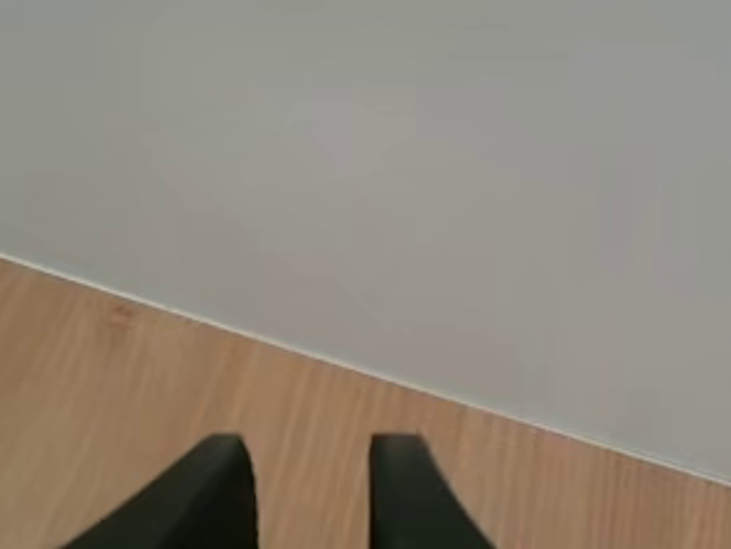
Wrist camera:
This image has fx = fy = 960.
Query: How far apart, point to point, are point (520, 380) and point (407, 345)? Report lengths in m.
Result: I get 0.042 meters.
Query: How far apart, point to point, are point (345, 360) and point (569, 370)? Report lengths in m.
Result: I get 0.084 meters.
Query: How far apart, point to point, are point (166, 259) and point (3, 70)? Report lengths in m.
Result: I get 0.085 meters.
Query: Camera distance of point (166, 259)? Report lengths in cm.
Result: Around 33.8 centimeters.
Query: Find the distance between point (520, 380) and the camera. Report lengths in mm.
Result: Approximately 337 millimeters.
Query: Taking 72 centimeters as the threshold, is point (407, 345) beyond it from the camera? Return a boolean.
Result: False
